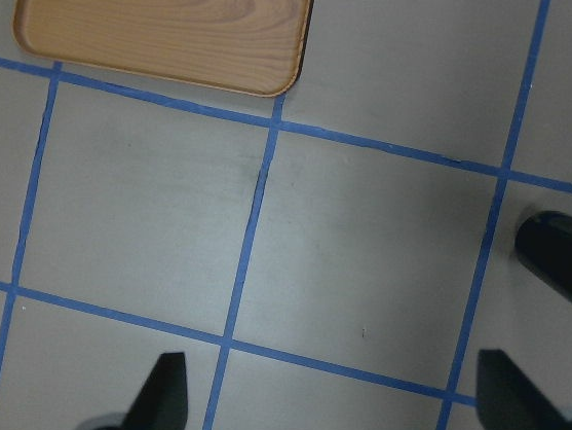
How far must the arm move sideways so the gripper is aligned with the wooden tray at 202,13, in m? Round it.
0.11 left
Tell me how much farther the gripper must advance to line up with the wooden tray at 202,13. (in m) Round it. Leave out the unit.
0.36
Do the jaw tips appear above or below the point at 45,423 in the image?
above
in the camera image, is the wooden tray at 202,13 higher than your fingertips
yes
